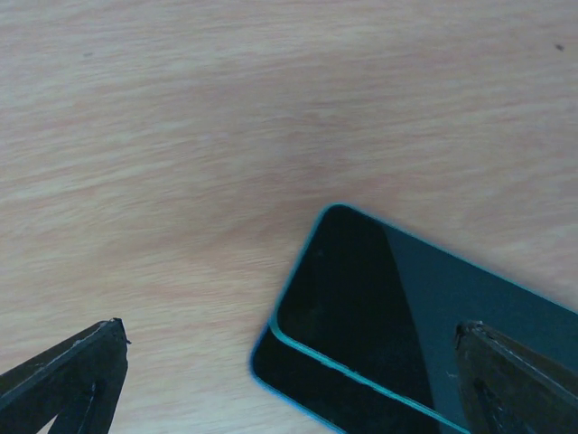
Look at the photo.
Prompt: Tell me how much farther the gripper must advance to line up with the phone. Measure in mm.
Response: 47

Prompt: I'm aiming for the phone: left or right from here?
Response: right

